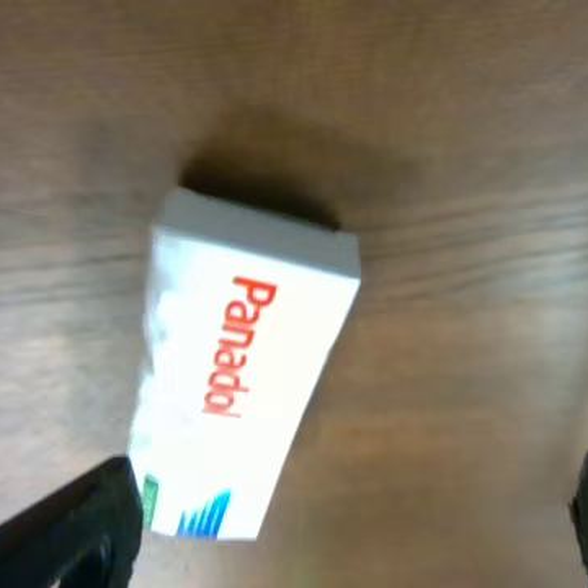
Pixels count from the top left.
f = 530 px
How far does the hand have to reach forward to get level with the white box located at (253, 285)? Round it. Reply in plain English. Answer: In the gripper's forward direction, the gap from the tips to the white box located at (253, 285) measures 5 cm.
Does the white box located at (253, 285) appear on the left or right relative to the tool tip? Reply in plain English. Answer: In this image, the white box located at (253, 285) sits on the gripper's left.
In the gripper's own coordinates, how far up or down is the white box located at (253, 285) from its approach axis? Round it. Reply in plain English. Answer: To line the gripper up with the white box located at (253, 285) in its own frame, it must move 2 cm up.
